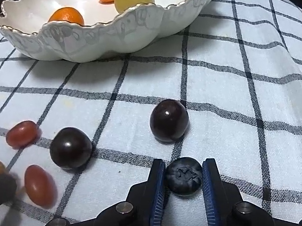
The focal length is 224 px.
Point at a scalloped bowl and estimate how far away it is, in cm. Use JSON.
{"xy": [93, 37], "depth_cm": 15.5}
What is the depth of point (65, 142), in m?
0.124
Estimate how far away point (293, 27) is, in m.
0.251
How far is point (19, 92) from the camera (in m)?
0.185
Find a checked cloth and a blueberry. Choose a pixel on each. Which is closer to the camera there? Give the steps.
Checked cloth: at (252, 88), depth ~ 18.2 cm
Blueberry: at (183, 175), depth ~ 11.7 cm
Depths: 11.7 < 18.2
Closer: blueberry
